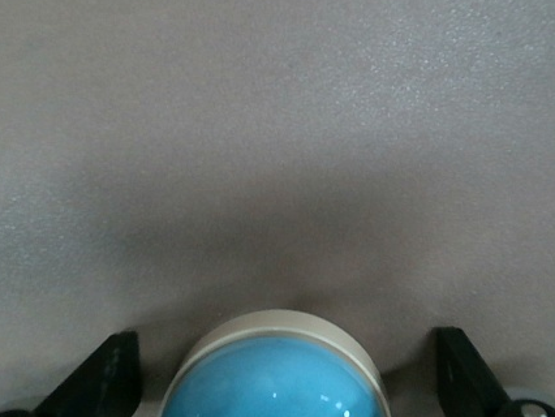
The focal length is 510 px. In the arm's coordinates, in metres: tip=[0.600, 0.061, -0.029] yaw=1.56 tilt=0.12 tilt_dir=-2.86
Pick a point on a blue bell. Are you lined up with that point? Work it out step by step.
Blue bell: pixel (276, 399)
Spot straight below the gripper: (287, 335)
Offset right in the image ~ 0.002 m
Offset up in the image ~ 0.003 m
Image right, in the arm's axes = (cos(yaw), sin(yaw)) = (cos(1.56), sin(1.56)) = (0.011, 1.000)
Image up, in the arm's axes = (-sin(yaw), cos(yaw)) = (-1.000, 0.011)
Move = offset right * image right + offset up * image up = 0.002 * (0.011, 1.000) + 0.003 * (-1.000, 0.011) = (-0.003, 0.002) m
Target = tip + move = (0.600, 0.061) + (-0.003, 0.002) = (0.597, 0.063) m
Length of the move = sqrt((-0.003)**2 + 0.002**2) = 0.004 m
Lined up (within 0.02 m)? 0.004 < 0.02, so yes
